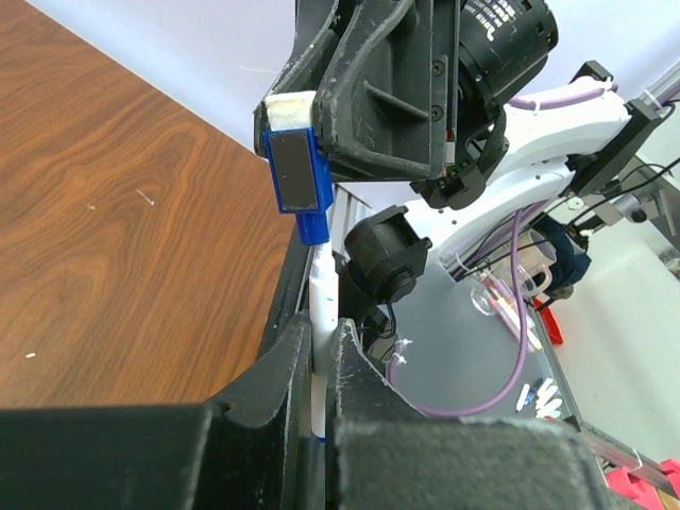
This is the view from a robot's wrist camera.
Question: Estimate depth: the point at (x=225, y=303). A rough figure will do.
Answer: Around 43 cm.

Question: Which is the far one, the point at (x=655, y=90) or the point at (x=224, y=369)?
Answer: The point at (x=655, y=90), it's more distant.

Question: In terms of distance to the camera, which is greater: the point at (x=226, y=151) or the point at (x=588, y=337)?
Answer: The farther one is the point at (x=588, y=337).

